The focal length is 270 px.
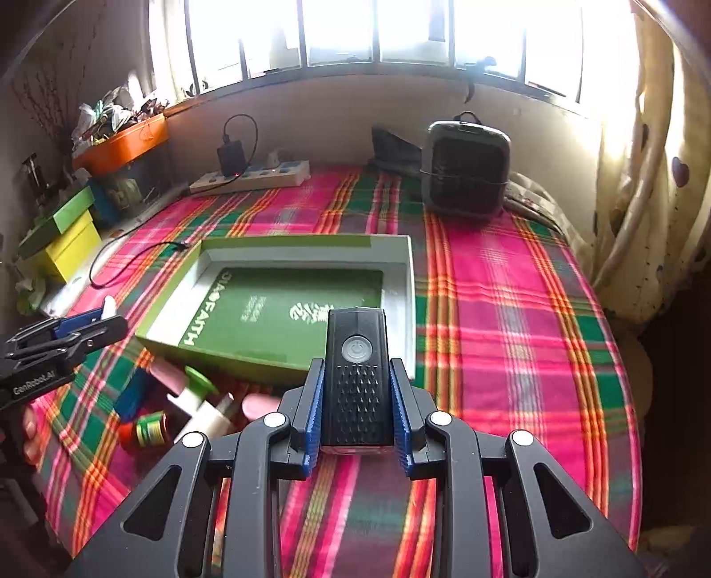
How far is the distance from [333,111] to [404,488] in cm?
56.7

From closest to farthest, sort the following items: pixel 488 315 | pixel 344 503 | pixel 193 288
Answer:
pixel 344 503
pixel 488 315
pixel 193 288

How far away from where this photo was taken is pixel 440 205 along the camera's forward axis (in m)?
0.340

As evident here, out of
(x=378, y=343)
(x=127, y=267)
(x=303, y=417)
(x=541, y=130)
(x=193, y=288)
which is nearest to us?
(x=303, y=417)

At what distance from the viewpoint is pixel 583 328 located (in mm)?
208

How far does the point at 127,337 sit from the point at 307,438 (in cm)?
29.2

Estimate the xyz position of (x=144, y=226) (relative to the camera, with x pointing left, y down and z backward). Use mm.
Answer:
(426, -148, -424)

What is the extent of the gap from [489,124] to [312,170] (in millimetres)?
360

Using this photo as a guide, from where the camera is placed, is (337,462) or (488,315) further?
(488,315)

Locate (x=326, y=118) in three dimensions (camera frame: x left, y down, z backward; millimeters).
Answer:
(52, -351, -449)

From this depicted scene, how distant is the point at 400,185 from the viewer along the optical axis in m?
0.432

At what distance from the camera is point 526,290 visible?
25.1cm

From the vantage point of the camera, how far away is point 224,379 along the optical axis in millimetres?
199

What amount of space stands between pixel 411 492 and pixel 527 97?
23.67 inches

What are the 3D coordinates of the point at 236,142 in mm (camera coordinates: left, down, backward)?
(227, -303, -434)

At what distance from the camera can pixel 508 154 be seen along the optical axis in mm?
267

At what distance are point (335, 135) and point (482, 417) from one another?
0.524m

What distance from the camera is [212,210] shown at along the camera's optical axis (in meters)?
0.421

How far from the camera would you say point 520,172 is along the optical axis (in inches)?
16.82

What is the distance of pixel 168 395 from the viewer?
156mm

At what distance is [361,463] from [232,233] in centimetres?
33.2

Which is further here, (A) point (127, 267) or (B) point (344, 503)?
(A) point (127, 267)

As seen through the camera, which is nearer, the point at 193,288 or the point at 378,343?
the point at 378,343
